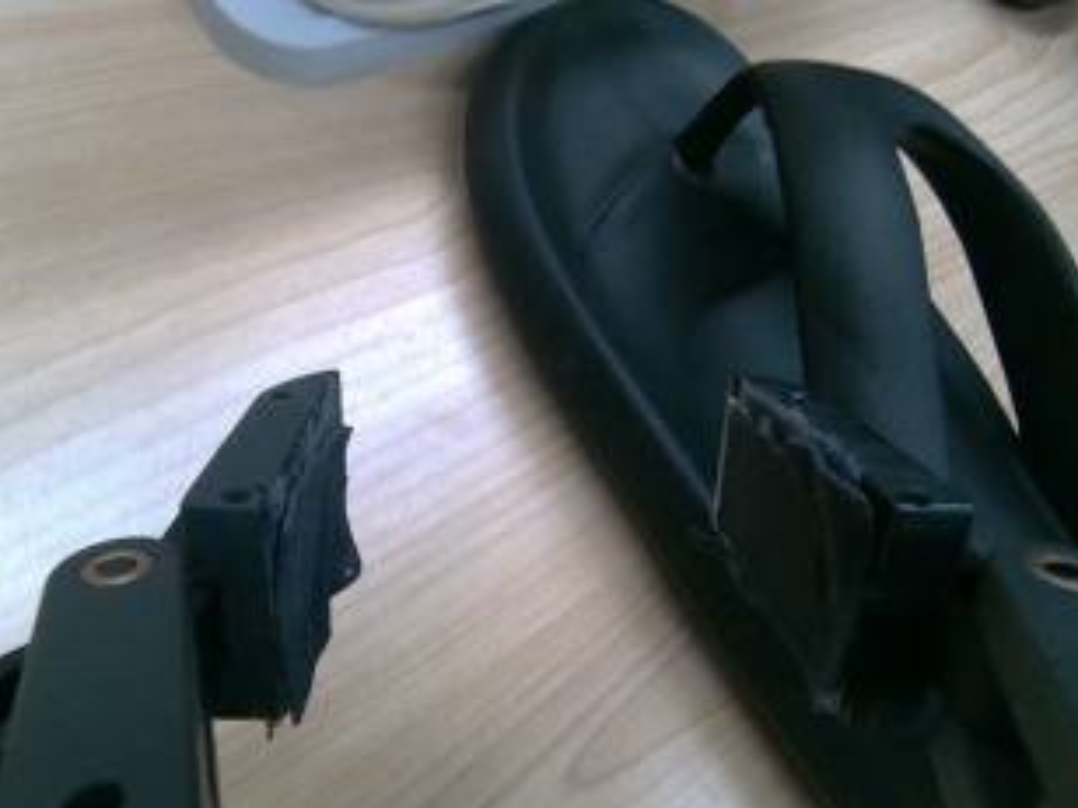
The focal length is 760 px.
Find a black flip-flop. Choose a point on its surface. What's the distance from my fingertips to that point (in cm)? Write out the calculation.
Where the fingertips would meet: pixel (526, 433), depth ~ 11.2 cm
Black flip-flop: pixel (691, 197), depth ~ 20.1 cm
Forward = object depth - fingertip depth = 20.1 - 11.2 = 8.9 cm
Right of the fingertips ~ 5.2 cm
Down from the fingertips ~ -6.1 cm
Straight-line distance = sqrt(forward**2 + right**2 + down**2) = sqrt(8.9**2 + 5.2**2 + (-6.1)**2) = 12.0 cm
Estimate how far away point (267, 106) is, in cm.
18.7
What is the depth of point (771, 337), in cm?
19.2
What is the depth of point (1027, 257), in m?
0.180
